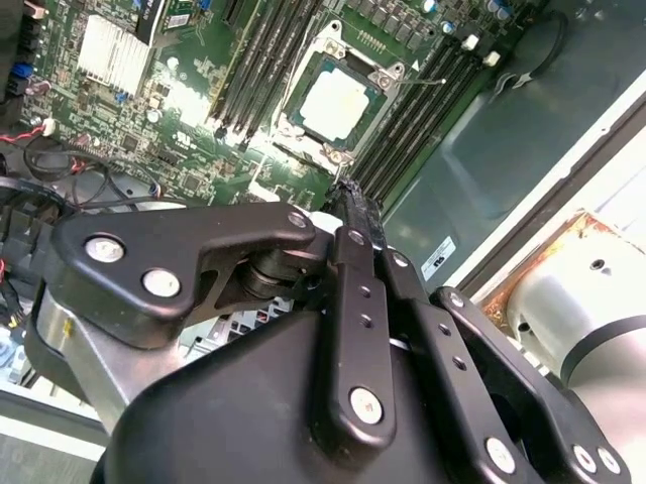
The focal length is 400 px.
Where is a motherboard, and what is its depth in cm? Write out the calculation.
Position in the image: (243, 100)
Opposite edges: (24, 104), (467, 104)
Size in pixels = 467 − 24 = 443 px
Actual size ≈ 35.3 cm
Distance from the camera = focal length × actual size / size in pixels = 400 × 35.3 / 443 = 31.9 cm
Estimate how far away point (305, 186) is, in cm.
35.3
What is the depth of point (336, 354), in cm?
7.2
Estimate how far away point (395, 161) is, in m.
0.34
